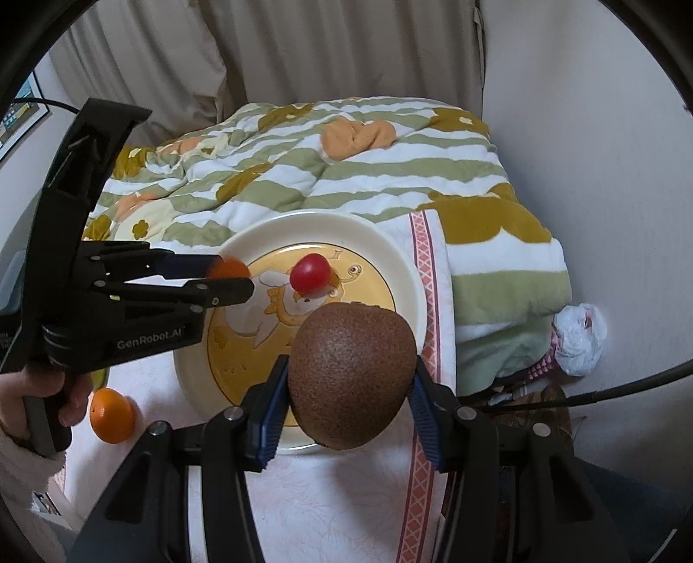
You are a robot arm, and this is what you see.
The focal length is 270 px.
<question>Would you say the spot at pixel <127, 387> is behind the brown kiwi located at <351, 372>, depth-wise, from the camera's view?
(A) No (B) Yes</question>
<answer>B</answer>
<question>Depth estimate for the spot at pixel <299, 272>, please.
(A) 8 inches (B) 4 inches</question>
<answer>A</answer>
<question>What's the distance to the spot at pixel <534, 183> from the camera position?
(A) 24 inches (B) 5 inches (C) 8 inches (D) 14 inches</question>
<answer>A</answer>
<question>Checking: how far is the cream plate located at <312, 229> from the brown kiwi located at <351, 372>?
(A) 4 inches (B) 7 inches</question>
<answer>B</answer>
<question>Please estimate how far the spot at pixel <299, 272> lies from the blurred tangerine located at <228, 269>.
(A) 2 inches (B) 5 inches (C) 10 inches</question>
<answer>A</answer>
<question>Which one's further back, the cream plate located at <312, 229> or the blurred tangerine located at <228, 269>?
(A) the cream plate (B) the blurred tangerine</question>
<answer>A</answer>
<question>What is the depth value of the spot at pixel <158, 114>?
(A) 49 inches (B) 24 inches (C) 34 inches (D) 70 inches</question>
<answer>C</answer>
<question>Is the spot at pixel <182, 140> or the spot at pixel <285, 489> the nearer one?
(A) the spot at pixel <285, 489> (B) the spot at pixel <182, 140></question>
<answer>A</answer>
